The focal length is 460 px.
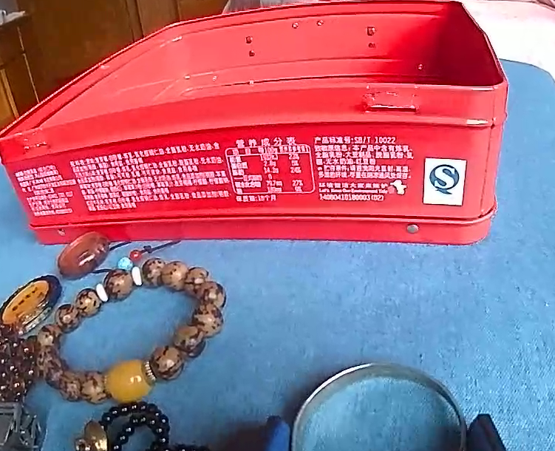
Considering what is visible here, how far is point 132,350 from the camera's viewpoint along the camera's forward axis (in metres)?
0.16

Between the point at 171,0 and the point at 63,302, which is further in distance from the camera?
the point at 171,0

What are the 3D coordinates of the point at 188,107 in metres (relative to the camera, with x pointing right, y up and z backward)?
(-0.035, 0.046, -0.170)

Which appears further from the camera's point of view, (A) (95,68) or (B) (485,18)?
(B) (485,18)

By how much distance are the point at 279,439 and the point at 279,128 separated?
0.356ft

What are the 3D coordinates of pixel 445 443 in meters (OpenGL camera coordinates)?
(0.045, -0.059, -0.107)

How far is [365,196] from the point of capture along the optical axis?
0.17 meters

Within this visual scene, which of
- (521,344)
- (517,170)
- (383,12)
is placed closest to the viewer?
(521,344)

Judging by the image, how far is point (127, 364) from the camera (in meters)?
0.14

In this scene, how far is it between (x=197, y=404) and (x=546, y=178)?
0.659 feet

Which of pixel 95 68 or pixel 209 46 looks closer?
pixel 95 68

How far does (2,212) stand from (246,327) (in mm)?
249

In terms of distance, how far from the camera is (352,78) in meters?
0.36

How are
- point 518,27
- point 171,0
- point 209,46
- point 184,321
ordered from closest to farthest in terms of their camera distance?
1. point 184,321
2. point 209,46
3. point 518,27
4. point 171,0

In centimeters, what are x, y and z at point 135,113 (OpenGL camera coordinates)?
(-5.9, 4.7, -17.7)

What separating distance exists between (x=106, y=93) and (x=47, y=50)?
3936 millimetres

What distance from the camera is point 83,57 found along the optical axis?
3.52m

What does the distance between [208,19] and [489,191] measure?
299 mm

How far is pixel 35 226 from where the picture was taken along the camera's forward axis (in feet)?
0.76

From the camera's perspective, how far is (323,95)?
15.4 centimetres

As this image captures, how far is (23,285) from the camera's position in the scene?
0.21m

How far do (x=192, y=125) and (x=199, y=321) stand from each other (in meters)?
0.07

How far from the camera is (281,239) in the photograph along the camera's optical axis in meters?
0.20
